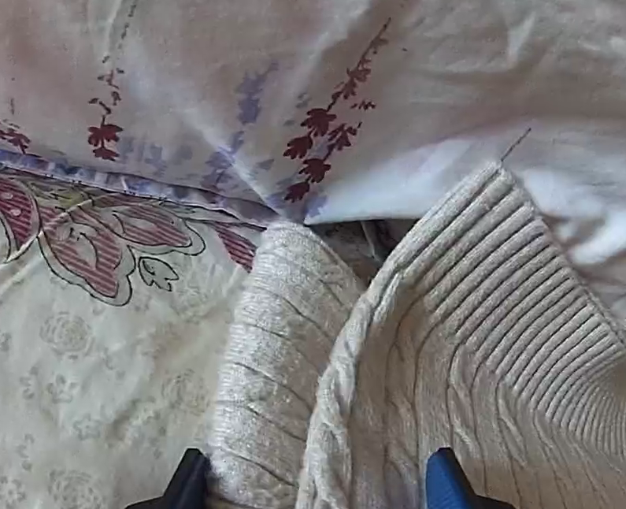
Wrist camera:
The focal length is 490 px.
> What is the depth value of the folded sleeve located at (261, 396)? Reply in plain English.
The depth of the folded sleeve located at (261, 396) is 11.7 cm.
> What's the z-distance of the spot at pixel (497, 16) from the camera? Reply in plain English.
From where the picture was taken, the spot at pixel (497, 16) is about 10.4 cm away.
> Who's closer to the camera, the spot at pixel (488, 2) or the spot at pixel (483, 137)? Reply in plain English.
Comparing the spot at pixel (488, 2) with the spot at pixel (483, 137), the nearer to the camera is the spot at pixel (488, 2).
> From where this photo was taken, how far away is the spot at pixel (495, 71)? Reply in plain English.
The spot at pixel (495, 71) sits 11.7 cm from the camera.
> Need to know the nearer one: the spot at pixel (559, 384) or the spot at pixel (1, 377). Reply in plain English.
The spot at pixel (559, 384) and the spot at pixel (1, 377) differ in depth, and the closer of them is the spot at pixel (1, 377).
